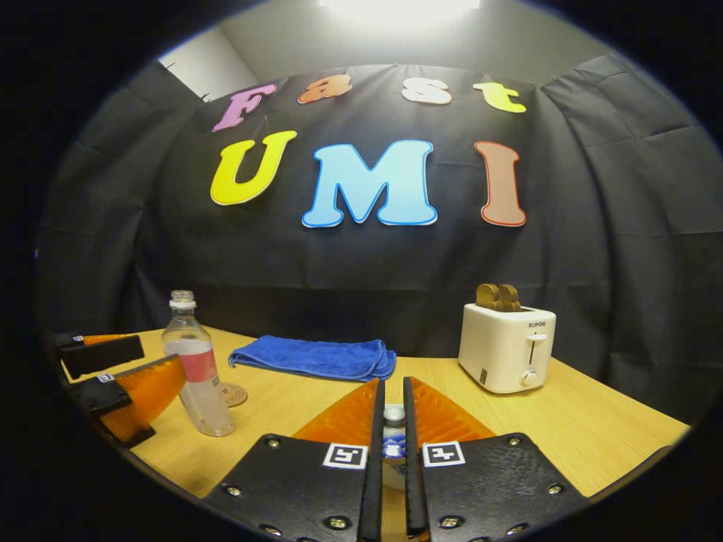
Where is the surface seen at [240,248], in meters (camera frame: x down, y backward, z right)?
(-0.077, -0.642, -0.355)

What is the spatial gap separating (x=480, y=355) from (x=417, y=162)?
573mm

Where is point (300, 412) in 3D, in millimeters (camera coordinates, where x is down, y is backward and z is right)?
(235, -292, -97)

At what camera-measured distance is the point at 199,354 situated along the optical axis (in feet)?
0.606

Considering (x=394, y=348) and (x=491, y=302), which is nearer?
(x=491, y=302)

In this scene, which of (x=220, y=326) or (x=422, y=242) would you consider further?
(x=220, y=326)

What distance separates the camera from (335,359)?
0.479 meters

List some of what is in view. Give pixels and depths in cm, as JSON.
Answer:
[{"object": "toaster", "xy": [507, 346], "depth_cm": 31.2}, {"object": "coaster", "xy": [234, 394], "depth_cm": 30.4}, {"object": "bottle", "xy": [198, 369], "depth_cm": 17.8}, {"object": "towel", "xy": [315, 357], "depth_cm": 48.5}, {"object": "lid", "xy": [395, 414], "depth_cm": 9.8}]

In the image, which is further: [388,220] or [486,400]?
[388,220]

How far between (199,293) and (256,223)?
0.316 metres

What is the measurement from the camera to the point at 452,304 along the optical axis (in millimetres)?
560

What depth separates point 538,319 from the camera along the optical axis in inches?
11.80

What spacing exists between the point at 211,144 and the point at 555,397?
132.8 centimetres

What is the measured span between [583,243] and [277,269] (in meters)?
0.871

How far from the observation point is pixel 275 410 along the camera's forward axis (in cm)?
28.7

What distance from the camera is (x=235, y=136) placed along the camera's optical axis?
69.5 cm

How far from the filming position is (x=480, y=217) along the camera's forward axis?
570 millimetres

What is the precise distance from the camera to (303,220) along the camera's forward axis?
0.623 metres
